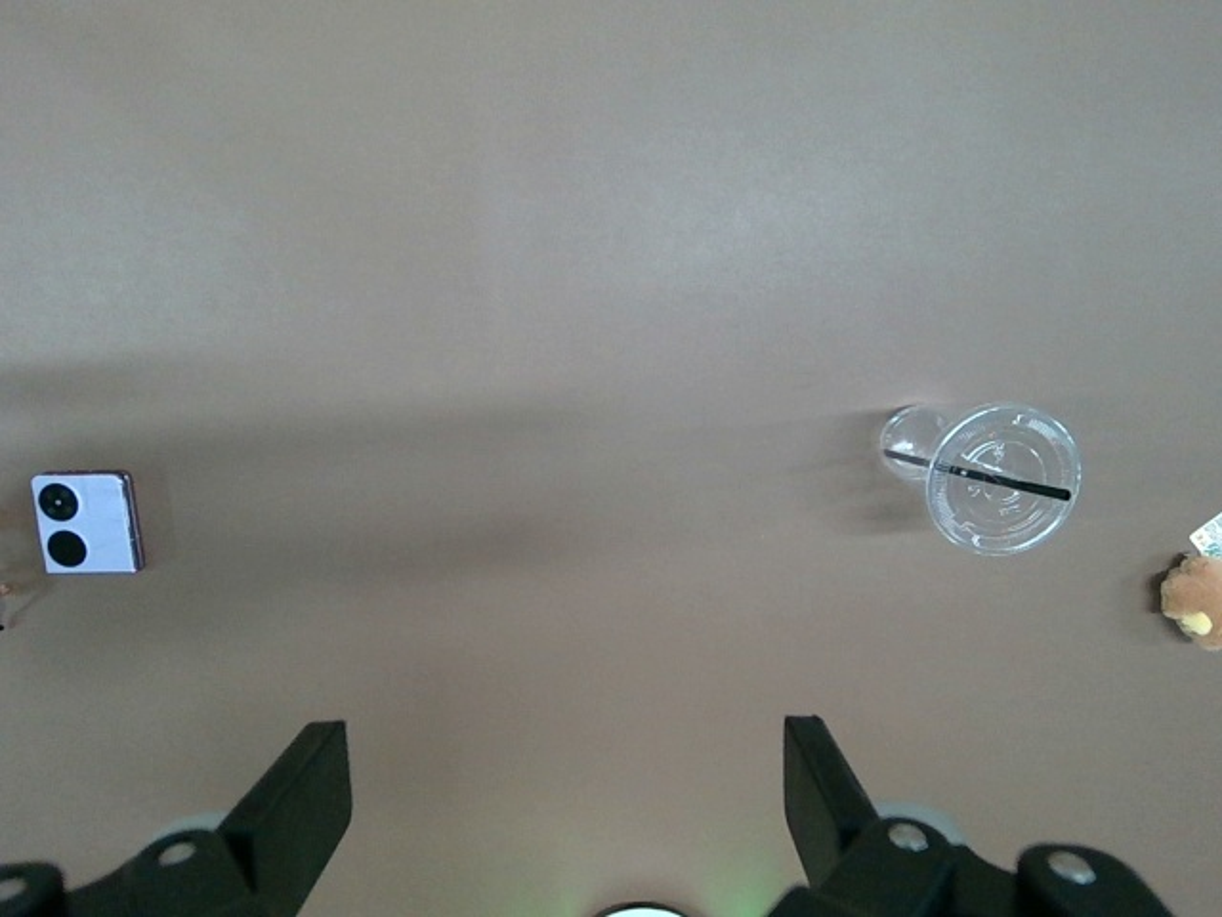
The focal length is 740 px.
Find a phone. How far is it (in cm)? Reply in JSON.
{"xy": [90, 524], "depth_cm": 59.9}
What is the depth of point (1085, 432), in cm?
59.8
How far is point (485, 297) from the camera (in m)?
0.577
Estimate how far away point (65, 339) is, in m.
0.585
